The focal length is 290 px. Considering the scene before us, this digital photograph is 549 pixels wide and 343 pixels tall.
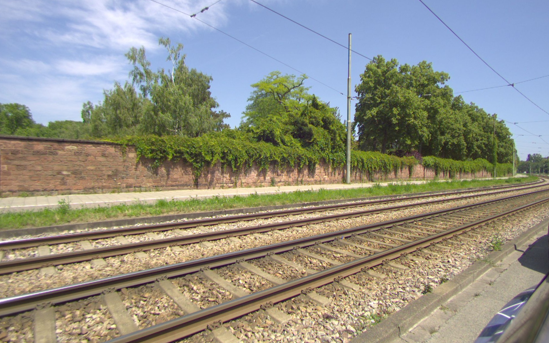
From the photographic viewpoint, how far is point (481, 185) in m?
25.6

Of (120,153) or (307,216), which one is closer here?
(307,216)

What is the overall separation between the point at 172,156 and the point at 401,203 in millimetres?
11114

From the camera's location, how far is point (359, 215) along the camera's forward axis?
32.1 feet

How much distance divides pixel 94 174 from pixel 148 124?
17.9 m

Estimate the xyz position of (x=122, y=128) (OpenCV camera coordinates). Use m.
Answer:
(-19.10, -5.16, 36.41)

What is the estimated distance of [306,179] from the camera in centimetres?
2051

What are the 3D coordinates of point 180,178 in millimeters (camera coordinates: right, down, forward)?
(-4613, 338, 14260)

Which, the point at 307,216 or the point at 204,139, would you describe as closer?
the point at 307,216

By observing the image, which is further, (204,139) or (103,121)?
(103,121)

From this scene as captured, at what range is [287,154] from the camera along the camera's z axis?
18779mm

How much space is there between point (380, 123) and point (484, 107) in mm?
47861

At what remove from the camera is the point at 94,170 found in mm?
11936

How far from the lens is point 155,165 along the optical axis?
43.8 feet

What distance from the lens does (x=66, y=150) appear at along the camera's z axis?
1132 centimetres

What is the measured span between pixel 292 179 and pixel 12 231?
15175 millimetres

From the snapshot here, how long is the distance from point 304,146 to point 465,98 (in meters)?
46.5

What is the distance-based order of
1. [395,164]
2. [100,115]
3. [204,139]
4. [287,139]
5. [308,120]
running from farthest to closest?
[100,115]
[395,164]
[308,120]
[287,139]
[204,139]

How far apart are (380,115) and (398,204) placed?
87.2 ft

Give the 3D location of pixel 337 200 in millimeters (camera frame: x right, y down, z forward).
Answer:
(2686, 1221, 12628)

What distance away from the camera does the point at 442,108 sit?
4331cm

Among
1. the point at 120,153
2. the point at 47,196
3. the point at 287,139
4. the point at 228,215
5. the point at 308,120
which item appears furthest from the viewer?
the point at 308,120

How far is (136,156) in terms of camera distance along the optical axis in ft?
42.5
